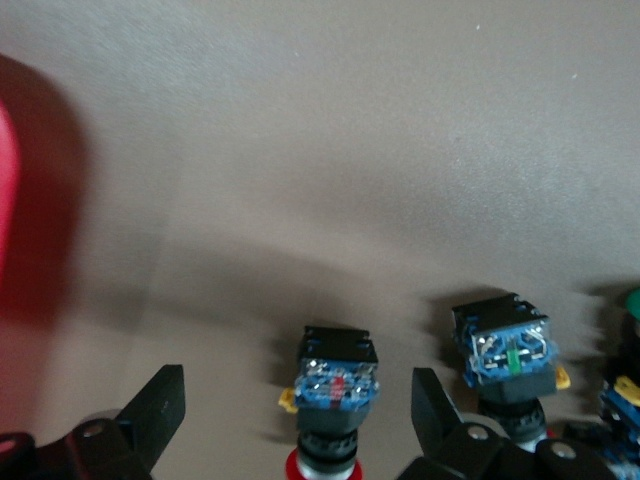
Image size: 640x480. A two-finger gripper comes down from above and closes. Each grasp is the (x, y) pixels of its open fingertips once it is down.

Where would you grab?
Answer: [[436, 374], [566, 343]]

